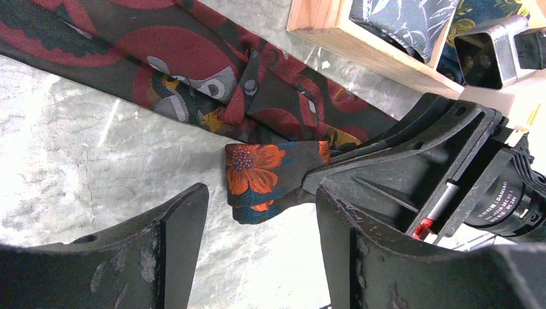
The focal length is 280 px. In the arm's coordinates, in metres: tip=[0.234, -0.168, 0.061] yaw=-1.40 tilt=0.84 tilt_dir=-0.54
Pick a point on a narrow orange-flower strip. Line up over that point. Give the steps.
Narrow orange-flower strip: pixel (251, 159)
Spot straight below the gripper: (239, 175)
Offset right in the picture ≈ 0.008 m
Offset up in the picture ≈ 0.010 m
Picture right, in the arm's axes = (cos(yaw), sin(yaw)) = (cos(-1.40), sin(-1.40)) = (0.170, -0.985)
Picture up, in the arm's axes = (-sin(yaw), cos(yaw)) = (0.985, 0.170)
Move = offset right × picture right + offset up × picture up = 0.008 × (0.170, -0.985) + 0.010 × (0.985, 0.170) = (0.011, -0.006) m
Target = tip + move = (0.234, -0.168) + (0.011, -0.006) = (0.245, -0.174) m
Length of the move = √(0.011² + (-0.006)²) = 0.013 m
Lined up to begin with (within 0.02 m)? 0.013 < 0.02, so yes
